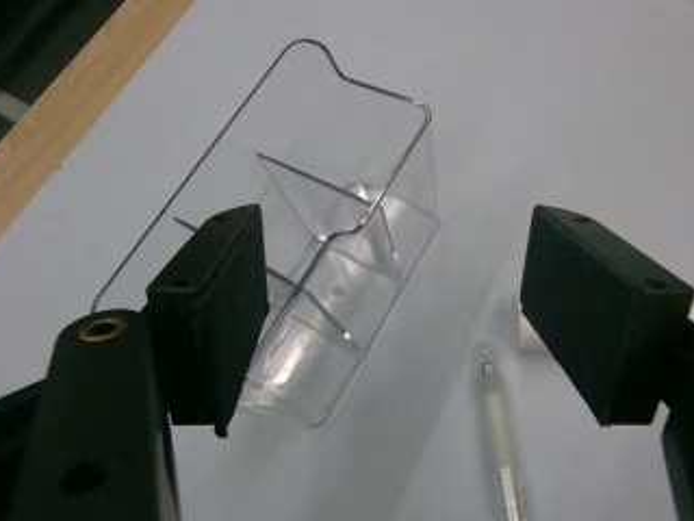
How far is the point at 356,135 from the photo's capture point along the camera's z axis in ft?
0.721

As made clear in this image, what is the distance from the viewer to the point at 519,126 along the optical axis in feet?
0.866

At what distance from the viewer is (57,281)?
0.302 metres

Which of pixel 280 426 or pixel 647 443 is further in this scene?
pixel 280 426

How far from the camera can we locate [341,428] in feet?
0.739

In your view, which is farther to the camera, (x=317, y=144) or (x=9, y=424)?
(x=317, y=144)

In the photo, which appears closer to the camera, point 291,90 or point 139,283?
point 139,283

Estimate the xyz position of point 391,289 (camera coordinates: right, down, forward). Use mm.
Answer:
(23, 15, 244)

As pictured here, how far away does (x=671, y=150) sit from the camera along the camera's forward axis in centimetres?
23.7

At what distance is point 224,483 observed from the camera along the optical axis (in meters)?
0.229

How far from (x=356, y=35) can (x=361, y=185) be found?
4.89 inches

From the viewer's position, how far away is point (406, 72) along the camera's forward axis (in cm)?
29.8

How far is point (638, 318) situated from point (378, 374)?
168 mm

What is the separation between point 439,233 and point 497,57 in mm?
123

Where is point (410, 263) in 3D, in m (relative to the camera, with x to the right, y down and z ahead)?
(0.034, 0.002, 0.244)

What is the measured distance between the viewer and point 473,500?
20.0cm

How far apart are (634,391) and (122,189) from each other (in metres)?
0.319
